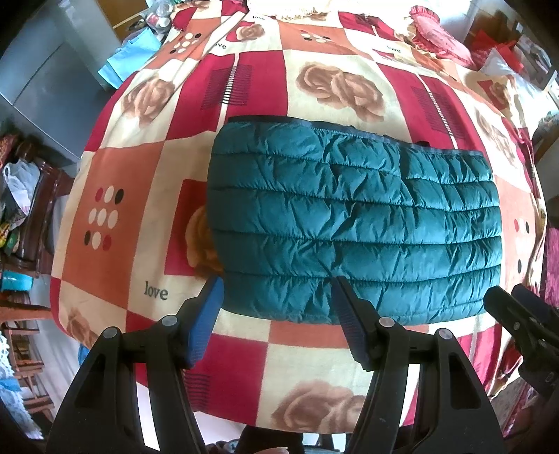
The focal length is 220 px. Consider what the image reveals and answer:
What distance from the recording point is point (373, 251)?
0.20 meters

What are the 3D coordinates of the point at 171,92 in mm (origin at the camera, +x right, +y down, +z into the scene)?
(-266, -345, 418)

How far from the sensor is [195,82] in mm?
413

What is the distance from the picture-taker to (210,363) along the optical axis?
0.889ft

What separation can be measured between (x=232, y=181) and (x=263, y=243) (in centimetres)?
7.4

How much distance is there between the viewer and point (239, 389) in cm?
25.8

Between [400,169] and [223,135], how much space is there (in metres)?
0.22

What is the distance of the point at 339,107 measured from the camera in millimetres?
366

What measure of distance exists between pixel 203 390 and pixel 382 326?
1.076ft

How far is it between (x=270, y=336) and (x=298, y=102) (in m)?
0.42

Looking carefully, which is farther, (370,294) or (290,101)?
(290,101)

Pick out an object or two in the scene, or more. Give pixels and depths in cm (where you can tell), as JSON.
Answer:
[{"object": "cluttered wooden shelf", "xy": [24, 195]}, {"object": "blue cloth", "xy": [132, 63]}, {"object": "teal quilted puffer jacket", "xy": [353, 223], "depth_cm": 20.6}]

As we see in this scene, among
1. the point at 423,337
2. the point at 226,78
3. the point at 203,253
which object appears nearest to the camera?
the point at 423,337

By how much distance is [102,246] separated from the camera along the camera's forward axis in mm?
332

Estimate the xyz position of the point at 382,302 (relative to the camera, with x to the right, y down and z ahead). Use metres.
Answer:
(0.110, 0.077, 0.196)

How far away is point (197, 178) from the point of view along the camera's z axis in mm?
345

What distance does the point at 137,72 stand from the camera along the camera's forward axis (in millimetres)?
444

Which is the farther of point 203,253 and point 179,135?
point 179,135
